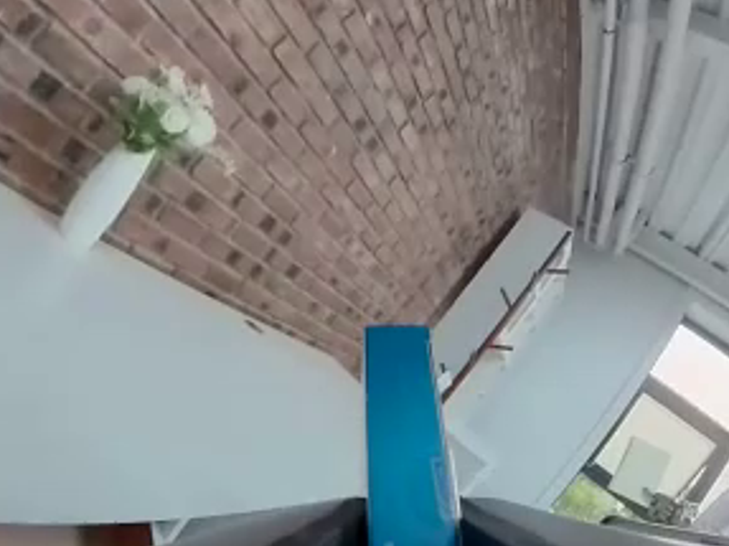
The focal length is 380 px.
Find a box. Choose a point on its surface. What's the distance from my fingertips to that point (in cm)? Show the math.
Where the fingertips would meet: pixel (432, 491), depth ≈ 11.0 cm
Box: pixel (410, 516), depth ≈ 9.7 cm
Ahead = object depth − fingertip depth = 9.7 − 11.0 = -1.3 cm
Right of the fingertips ≈ -0.7 cm
Down from the fingertips ≈ 0.2 cm
Straight-line distance = √(ahead² + right² + down²) = √((-1.3)² + (-0.7)² + 0.2²) = 1.5 cm
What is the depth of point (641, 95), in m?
1.549
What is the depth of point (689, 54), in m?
1.377
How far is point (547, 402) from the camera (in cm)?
260.7
